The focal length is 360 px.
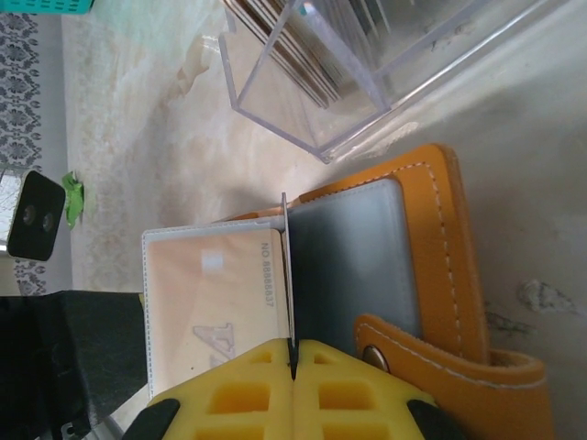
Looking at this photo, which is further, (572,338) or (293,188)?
(293,188)

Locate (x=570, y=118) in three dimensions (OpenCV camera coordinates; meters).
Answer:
(0.057, -0.022, 0.073)

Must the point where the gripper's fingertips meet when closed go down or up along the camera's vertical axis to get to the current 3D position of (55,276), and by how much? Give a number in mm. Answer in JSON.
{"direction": "down", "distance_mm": 57}

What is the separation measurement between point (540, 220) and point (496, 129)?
0.076ft

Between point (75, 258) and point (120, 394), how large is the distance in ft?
1.638

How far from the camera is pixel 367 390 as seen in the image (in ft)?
0.229

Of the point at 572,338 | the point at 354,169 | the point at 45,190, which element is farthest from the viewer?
the point at 45,190

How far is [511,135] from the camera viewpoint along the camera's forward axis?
8.2 cm

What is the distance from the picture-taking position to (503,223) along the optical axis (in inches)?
3.27

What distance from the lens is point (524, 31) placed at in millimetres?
79

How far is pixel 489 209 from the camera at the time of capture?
0.281 ft

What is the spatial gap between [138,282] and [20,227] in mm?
149

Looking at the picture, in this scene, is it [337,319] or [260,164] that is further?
[260,164]

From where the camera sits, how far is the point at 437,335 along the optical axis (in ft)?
0.235

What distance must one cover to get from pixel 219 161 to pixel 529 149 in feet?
0.474

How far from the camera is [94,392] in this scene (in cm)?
15.1

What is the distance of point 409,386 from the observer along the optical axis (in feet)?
0.222

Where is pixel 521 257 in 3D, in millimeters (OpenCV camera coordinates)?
(51, 7, 81)

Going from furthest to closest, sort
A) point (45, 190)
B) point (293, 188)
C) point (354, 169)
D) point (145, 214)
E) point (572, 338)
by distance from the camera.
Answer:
point (145, 214), point (45, 190), point (293, 188), point (354, 169), point (572, 338)

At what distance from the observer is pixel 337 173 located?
0.407 ft

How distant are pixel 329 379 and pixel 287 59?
75 mm

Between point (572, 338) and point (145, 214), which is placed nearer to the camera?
point (572, 338)

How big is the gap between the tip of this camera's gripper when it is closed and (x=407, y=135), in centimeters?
6.9

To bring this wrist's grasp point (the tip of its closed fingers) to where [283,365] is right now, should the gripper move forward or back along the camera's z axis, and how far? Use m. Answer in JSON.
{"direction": "back", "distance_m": 0.017}

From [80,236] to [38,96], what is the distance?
1.017 feet

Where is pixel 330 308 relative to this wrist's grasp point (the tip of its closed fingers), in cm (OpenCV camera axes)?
(0.9, -1.3, 0.2)

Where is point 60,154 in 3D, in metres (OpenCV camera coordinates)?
(-0.430, -0.128, 0.657)
